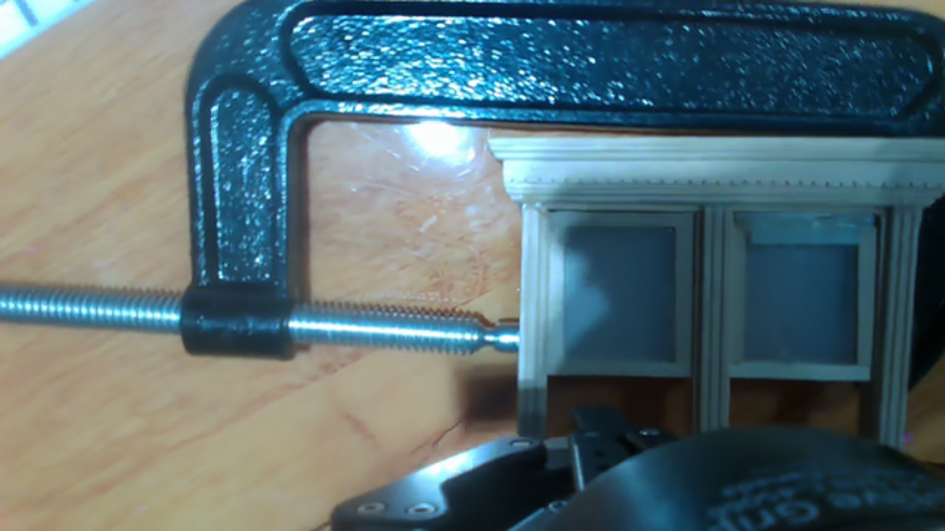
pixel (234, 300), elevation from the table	21mm
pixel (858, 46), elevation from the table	16mm
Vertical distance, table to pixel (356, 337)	19mm
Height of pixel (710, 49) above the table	15mm
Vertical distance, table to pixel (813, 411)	0mm
